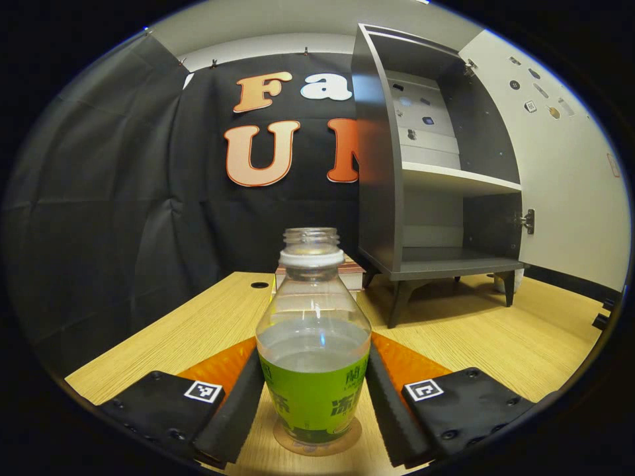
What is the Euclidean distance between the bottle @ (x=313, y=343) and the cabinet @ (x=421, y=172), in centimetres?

35.1 centimetres

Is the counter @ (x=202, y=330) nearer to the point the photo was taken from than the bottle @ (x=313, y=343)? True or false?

false

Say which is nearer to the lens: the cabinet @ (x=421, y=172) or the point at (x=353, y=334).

the point at (x=353, y=334)

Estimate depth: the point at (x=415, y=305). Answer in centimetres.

47.0 centimetres

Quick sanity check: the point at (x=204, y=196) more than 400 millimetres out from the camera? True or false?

true

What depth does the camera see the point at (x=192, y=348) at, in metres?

0.264 metres

